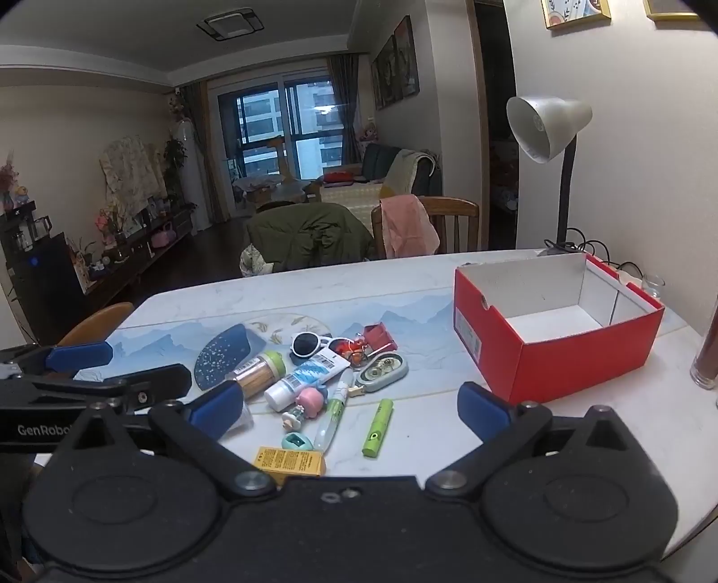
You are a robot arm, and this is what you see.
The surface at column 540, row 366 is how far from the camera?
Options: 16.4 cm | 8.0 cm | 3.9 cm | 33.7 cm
33.7 cm

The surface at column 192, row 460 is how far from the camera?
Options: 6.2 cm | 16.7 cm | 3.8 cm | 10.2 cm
6.2 cm

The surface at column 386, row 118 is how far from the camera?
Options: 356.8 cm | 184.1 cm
356.8 cm

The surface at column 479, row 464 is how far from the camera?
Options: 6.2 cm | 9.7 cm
6.2 cm

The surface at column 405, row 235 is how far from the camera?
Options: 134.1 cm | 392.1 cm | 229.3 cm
134.1 cm

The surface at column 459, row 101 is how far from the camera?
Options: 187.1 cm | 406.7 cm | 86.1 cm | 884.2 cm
187.1 cm

